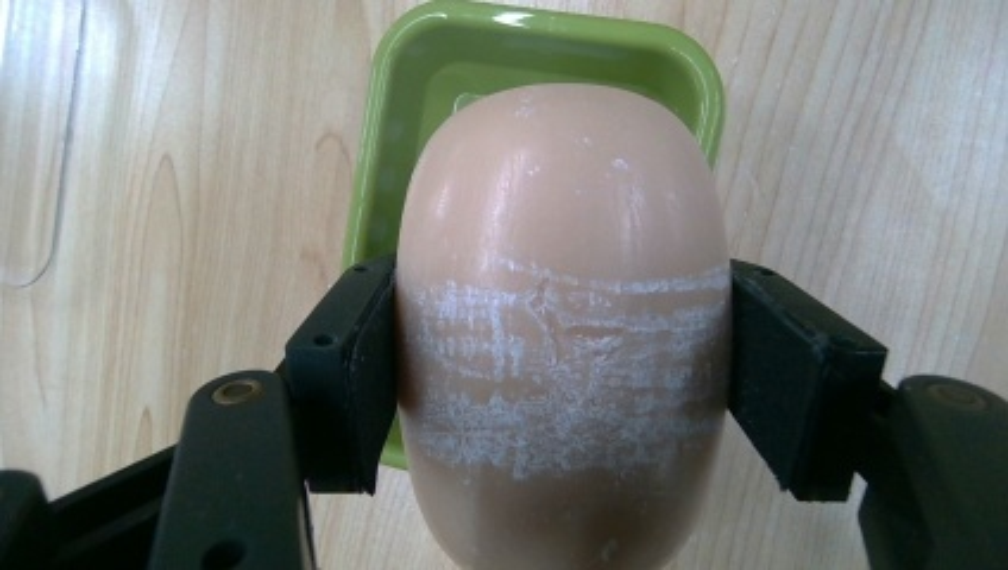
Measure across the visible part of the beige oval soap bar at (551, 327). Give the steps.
Actual size ~ 4.8 cm
Edge pixels: (400, 327), (728, 327)
Size in the image = 728 - 400 = 328 px
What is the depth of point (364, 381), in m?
0.069
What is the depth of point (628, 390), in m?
0.067
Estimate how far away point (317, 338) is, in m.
0.067
